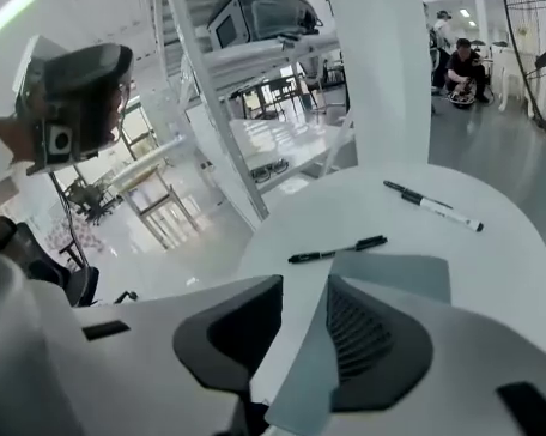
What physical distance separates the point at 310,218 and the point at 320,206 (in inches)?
1.41

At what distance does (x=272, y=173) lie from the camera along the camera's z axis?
0.639 m

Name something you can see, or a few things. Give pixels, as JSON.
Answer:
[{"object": "notebook", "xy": [399, 274]}]

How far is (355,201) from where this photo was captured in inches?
12.64

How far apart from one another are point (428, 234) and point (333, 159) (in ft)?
1.692

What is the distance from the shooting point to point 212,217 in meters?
1.914

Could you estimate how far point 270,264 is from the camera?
0.297 metres

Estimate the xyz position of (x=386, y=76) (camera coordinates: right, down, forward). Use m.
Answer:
(0.306, -0.395, 0.342)

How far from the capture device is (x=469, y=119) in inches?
40.52

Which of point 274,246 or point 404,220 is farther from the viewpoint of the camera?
point 274,246

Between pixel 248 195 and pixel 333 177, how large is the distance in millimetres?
265

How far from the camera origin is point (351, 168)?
403 millimetres

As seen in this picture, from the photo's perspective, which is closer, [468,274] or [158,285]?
[468,274]

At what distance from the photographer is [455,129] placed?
1.012 m

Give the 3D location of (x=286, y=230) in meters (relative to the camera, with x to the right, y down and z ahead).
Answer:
(0.025, 0.024, 0.337)

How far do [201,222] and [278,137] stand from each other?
1.339 m

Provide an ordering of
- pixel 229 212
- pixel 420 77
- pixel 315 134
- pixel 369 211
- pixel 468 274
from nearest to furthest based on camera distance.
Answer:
pixel 468 274, pixel 369 211, pixel 420 77, pixel 315 134, pixel 229 212

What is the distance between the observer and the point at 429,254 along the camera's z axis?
0.191m
